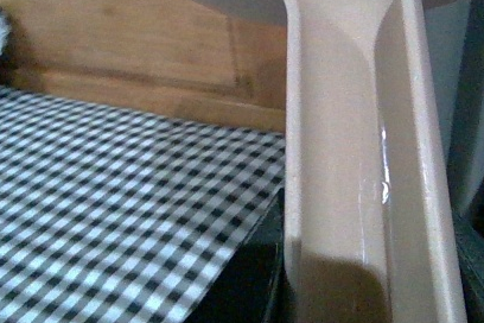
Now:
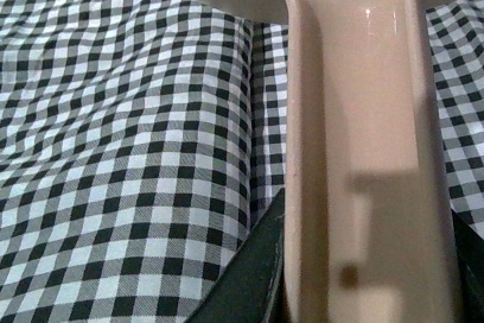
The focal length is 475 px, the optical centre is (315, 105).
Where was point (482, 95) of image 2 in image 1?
hidden
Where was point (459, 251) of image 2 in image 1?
on the gripper
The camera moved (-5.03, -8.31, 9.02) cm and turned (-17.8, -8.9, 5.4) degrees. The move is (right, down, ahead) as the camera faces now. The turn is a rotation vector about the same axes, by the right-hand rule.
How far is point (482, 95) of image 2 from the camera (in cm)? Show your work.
Same point in image 1: hidden, so can't triangulate
Estimated depth ≈ 36.6 cm
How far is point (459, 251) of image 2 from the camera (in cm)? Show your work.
Same point in image 1: it moves with the camera, so can't triangulate
Estimated depth ≈ 8.1 cm
